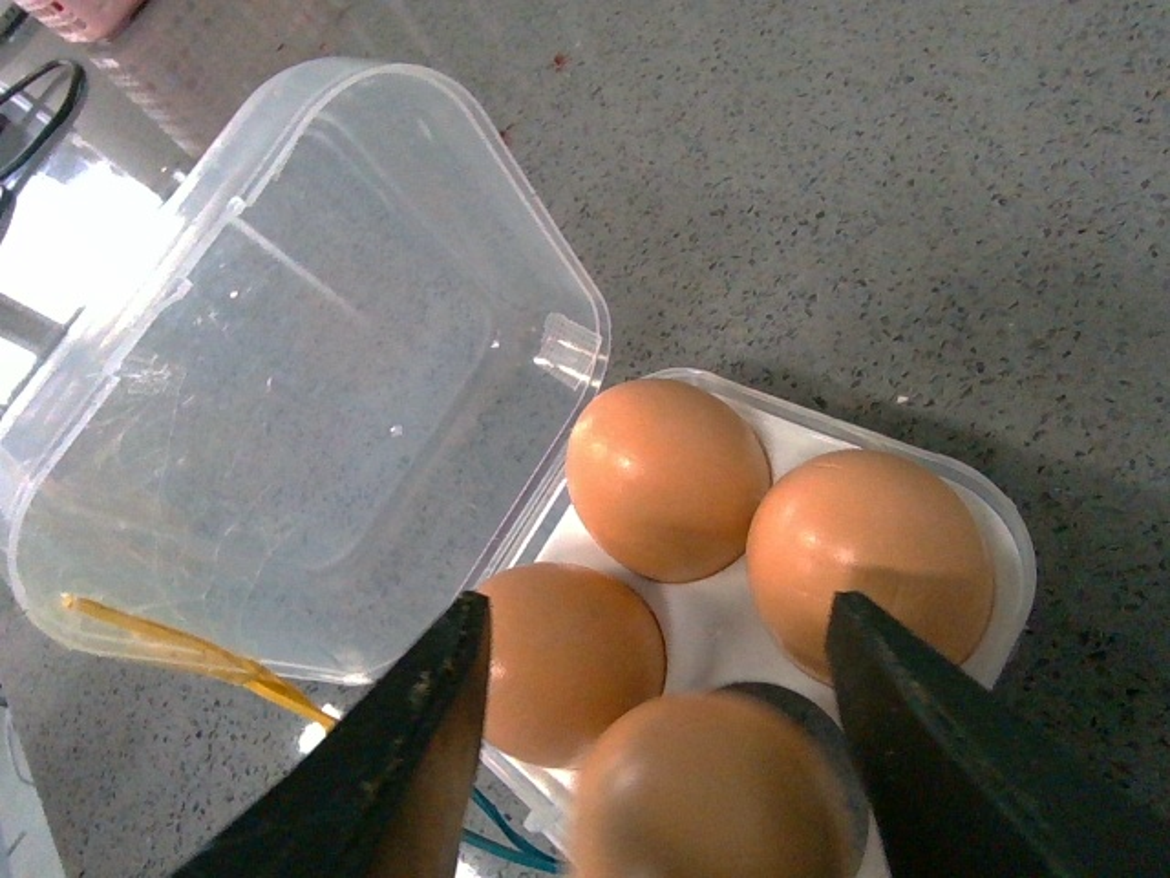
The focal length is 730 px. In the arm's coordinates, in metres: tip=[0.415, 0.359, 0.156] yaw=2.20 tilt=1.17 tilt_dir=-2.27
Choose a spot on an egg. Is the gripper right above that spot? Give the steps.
Egg: pixel (712, 787)
Going straight down, the gripper lands at: (758, 694)
Gap right in the image ≈ 0.008 m, after correcting for the viewing angle (in raw pixels, the point is left of the landing spot)
Gap up in the image ≈ -0.023 m
Image right, in the arm's axes = (cos(yaw), sin(yaw)) = (cos(2.20), sin(2.20)) = (-0.589, 0.808)
Image up, in the arm's axes = (-sin(yaw), cos(yaw)) = (-0.808, -0.589)
Move = gap right × image right + gap up × image up = 0.008 × (-0.589, 0.808) + (-0.023) × (-0.808, -0.589) = (0.014, 0.020) m
New position = tip + move = (0.415, 0.359) + (0.014, 0.020) = (0.429, 0.379) m
Length of the move = √(0.014² + 0.020²) = 0.024 m
Lined up (within 0.02 m)? 0.024 ≥ 0.02, so no
